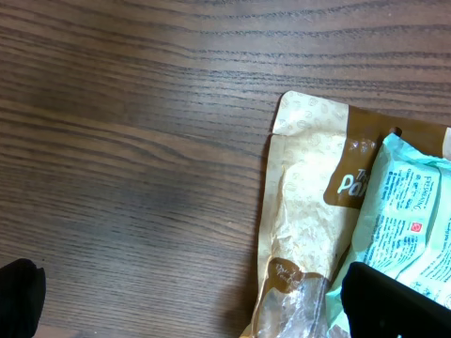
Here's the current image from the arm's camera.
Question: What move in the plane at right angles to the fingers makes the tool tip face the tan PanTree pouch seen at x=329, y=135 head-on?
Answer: Right: 3.5 inches, up: 0.3 inches.

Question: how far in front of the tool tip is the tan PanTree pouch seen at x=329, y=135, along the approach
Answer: 4.2 inches.

